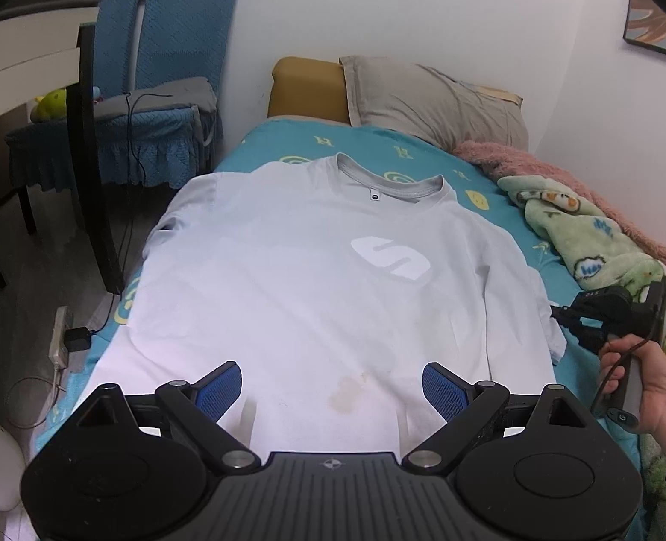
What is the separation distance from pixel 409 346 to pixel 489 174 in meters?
0.763

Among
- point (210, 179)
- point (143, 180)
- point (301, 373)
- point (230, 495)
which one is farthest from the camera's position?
point (143, 180)

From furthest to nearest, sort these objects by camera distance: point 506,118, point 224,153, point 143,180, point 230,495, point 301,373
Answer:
point 224,153, point 506,118, point 143,180, point 301,373, point 230,495

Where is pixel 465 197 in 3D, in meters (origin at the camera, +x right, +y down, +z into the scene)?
(0.280, -0.158, 0.627)

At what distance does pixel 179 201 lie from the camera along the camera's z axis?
434 millimetres

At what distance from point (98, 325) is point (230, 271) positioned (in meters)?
0.609

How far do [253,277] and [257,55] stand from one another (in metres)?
1.018

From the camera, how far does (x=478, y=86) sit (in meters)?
0.915

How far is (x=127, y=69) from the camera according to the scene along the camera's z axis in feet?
2.727

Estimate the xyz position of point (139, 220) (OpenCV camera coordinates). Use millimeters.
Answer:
(-665, -181, 945)

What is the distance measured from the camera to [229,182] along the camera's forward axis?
0.417 metres

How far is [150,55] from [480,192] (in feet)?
3.885

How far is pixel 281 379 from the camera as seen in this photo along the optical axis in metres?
0.211

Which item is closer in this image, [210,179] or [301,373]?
[301,373]

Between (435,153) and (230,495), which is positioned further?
(435,153)

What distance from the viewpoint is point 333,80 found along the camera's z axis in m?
0.865

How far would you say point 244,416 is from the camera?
0.185 metres

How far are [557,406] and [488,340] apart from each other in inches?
9.01

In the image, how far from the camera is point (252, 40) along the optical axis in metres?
0.882

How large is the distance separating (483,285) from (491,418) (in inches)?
12.35

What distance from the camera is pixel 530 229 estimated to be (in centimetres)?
62.4

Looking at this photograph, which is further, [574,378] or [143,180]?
[143,180]

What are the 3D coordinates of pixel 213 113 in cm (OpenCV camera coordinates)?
(-34.8, -46.7, 81.1)
